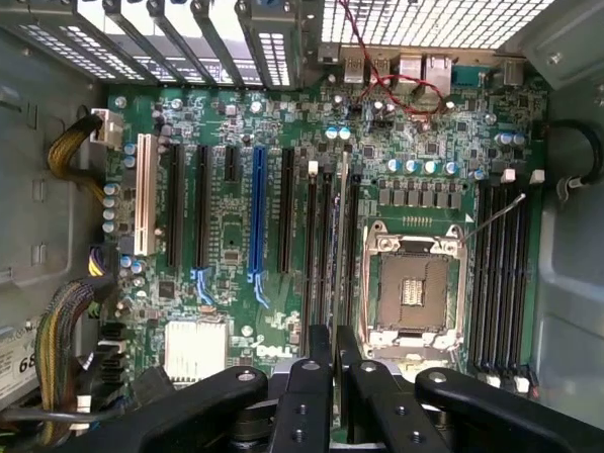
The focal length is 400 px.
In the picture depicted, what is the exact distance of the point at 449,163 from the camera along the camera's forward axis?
28.3 cm

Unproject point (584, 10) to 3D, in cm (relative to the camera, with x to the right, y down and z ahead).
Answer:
(12.9, -9.9, 18.1)

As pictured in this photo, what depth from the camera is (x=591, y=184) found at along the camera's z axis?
0.246m

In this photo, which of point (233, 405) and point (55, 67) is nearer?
point (233, 405)

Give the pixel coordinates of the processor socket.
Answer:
[414, 285]

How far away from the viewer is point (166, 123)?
0.291m

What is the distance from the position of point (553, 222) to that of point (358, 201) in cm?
13.9

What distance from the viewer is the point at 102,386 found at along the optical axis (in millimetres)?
291

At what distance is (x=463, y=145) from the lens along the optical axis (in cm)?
29.0

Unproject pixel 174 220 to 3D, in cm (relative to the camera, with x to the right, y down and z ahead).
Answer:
(-9.2, -0.4, 28.6)

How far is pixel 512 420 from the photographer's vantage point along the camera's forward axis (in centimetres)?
8.5

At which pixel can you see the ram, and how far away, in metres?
(339,241), 0.290 metres

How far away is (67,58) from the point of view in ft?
0.783

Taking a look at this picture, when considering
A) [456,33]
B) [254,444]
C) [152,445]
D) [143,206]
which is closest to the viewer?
[152,445]

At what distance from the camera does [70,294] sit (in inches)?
8.62

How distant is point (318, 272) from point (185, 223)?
0.342ft

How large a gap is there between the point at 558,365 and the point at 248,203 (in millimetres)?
241

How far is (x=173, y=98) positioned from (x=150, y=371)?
19.2cm

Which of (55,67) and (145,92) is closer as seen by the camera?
(55,67)
